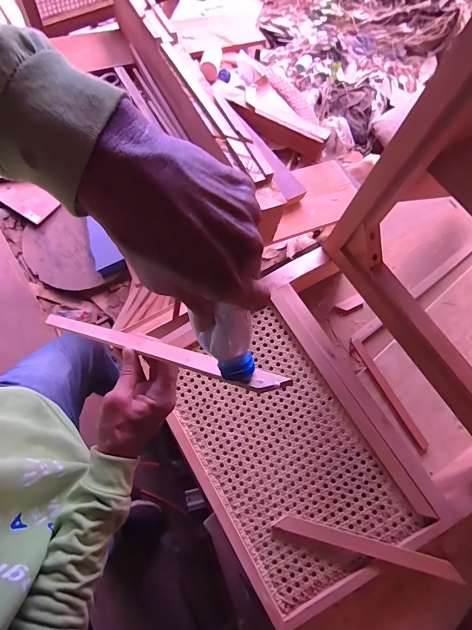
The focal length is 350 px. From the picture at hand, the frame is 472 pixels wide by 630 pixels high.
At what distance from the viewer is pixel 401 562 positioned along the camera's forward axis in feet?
1.553

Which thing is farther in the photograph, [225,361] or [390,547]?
[390,547]

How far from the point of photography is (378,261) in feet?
2.011

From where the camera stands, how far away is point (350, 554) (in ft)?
1.626

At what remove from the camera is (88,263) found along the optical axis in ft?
4.537

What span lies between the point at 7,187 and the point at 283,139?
4.027ft

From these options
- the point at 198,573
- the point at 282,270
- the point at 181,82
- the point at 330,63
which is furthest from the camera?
the point at 330,63

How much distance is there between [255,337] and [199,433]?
0.192 m

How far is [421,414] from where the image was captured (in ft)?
2.161

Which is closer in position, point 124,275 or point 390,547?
point 390,547

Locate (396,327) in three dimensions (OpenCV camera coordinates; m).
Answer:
(0.281, 0.024, 0.626)

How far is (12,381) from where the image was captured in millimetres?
607

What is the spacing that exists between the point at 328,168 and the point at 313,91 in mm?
1188

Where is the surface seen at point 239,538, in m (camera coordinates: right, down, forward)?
(0.006, 0.346, 0.516)

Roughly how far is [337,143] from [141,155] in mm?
1744

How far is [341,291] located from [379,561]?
1.553 ft

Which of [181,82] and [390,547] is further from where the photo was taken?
[181,82]

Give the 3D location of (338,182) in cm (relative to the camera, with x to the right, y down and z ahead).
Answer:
(21.4, -27.5, 76.0)

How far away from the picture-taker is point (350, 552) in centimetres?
49.6

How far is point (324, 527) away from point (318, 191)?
2.046 ft

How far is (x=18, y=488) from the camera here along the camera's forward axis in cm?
31.6

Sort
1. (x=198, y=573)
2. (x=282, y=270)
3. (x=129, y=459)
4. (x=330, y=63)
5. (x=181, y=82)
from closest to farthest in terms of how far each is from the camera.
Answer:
(x=129, y=459)
(x=282, y=270)
(x=181, y=82)
(x=198, y=573)
(x=330, y=63)

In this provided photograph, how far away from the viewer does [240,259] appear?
8.48 inches
